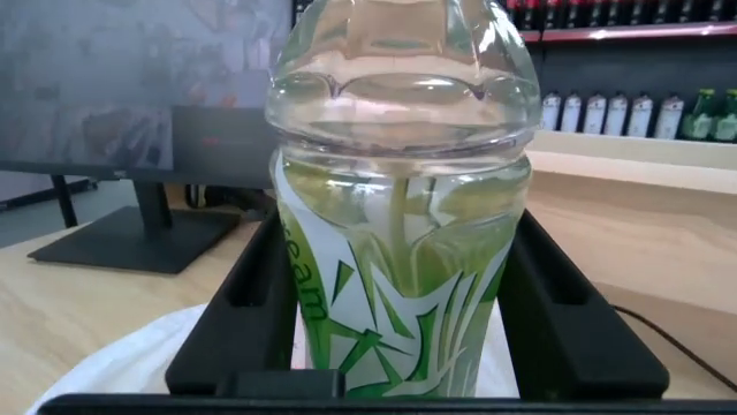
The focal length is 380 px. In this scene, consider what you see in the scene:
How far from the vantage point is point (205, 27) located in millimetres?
459

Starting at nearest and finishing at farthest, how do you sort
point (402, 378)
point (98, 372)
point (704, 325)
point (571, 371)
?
point (571, 371)
point (402, 378)
point (98, 372)
point (704, 325)

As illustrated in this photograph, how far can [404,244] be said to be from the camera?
80mm

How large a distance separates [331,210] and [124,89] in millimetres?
543

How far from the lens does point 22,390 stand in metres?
0.326

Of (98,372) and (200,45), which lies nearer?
(98,372)

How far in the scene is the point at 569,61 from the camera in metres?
1.602

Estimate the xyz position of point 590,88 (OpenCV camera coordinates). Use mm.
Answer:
(969, -519, 1602)

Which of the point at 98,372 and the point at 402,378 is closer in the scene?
the point at 402,378

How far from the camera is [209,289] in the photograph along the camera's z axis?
1.457 feet

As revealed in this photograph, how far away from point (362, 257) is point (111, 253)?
0.561m

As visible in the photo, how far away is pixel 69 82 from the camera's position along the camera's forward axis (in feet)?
1.655

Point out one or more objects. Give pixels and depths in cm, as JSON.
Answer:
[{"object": "green bottle", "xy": [404, 231], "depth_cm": 7.9}]

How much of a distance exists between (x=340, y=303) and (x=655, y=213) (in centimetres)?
42.4

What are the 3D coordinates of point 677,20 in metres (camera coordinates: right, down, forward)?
(1.118, -0.675, 1.328)

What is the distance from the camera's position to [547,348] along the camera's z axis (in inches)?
3.05

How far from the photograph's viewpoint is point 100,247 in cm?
53.1

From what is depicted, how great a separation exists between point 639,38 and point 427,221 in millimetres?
1804
